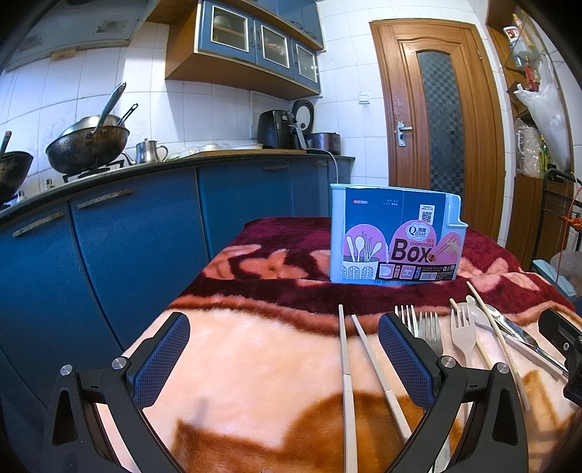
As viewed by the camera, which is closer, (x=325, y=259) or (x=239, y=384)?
(x=239, y=384)

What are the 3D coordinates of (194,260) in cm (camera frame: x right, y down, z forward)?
(-28.3, 3.5, 64.9)

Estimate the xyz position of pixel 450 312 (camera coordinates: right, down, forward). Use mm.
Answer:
(171, 66, 181)

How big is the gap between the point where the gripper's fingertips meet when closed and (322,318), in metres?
0.087

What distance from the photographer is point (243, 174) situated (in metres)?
0.747

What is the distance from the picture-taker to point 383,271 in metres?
0.252

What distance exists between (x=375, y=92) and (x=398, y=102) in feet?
0.598

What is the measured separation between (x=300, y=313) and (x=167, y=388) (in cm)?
14.1

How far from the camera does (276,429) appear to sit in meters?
0.106

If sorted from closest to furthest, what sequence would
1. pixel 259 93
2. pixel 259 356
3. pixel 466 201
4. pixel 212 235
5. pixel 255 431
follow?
1. pixel 255 431
2. pixel 259 356
3. pixel 212 235
4. pixel 466 201
5. pixel 259 93

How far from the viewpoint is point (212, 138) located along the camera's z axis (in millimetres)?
1144

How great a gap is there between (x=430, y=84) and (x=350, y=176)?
0.951 metres

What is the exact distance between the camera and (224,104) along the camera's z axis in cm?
113.8

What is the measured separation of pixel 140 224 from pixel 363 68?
5.592ft

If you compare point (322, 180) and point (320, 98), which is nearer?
point (322, 180)

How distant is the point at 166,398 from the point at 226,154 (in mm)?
666

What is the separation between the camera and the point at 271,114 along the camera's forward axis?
112.1 cm

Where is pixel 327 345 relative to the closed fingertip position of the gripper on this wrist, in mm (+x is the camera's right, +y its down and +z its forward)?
(35, 46, 43)

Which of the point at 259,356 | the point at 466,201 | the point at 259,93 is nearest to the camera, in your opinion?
the point at 259,356

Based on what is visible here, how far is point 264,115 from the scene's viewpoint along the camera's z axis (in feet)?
3.764

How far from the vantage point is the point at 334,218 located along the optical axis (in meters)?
0.256

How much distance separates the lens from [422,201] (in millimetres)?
213

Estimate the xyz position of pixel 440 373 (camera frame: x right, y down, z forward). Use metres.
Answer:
(0.056, 0.045, 0.057)

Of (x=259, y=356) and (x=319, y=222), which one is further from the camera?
(x=319, y=222)

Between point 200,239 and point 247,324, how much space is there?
0.517m

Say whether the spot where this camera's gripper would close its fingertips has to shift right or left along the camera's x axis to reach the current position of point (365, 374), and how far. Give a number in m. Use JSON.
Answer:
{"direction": "right", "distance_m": 0.058}

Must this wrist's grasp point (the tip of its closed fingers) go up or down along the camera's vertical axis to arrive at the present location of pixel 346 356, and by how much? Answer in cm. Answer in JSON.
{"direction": "down", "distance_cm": 4.9}
